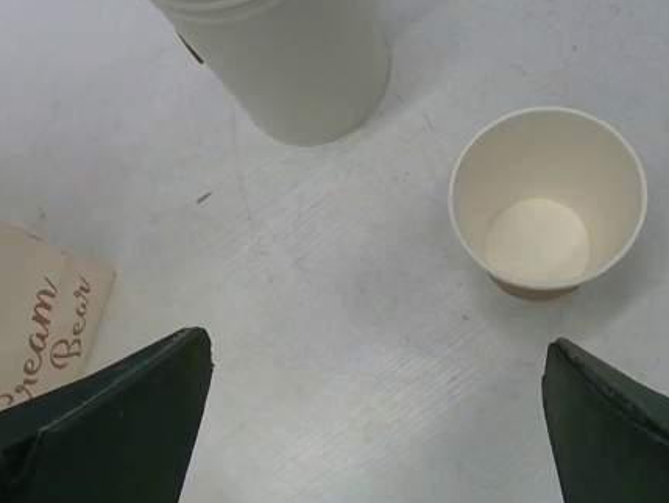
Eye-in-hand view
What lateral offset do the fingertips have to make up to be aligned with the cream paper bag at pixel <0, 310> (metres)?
0.205 m to the left.
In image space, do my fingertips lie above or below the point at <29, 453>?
Above.
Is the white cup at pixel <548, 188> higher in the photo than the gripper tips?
Yes.
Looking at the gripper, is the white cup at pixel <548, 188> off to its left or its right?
Right.
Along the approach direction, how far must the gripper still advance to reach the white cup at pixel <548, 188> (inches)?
7.4 in.
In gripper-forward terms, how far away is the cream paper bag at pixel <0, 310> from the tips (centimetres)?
10.6 cm.
